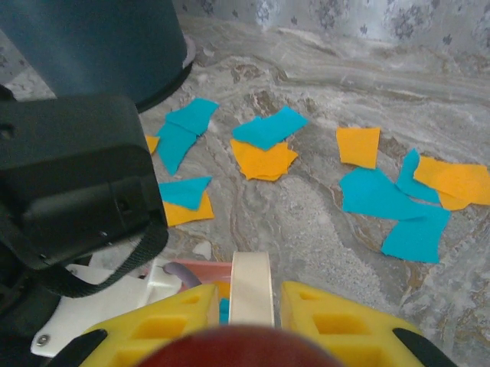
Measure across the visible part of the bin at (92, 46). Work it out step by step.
True size ≈ 23.3 cm
Edge pixels: (24, 56), (194, 56)
Apparent size = 194 − 24 = 170 px
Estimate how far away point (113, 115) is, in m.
0.116
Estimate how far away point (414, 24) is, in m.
0.423
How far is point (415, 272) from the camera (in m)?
0.266
